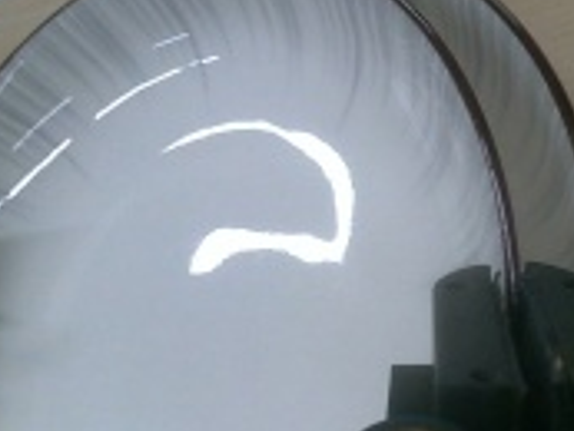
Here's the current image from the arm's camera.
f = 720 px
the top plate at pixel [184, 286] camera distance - 22 centimetres
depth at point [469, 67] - 14 centimetres
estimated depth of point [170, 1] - 20 centimetres
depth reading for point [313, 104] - 19 centimetres
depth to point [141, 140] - 23 centimetres
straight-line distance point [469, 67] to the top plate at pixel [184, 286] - 11 centimetres
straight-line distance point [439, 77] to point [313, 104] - 5 centimetres
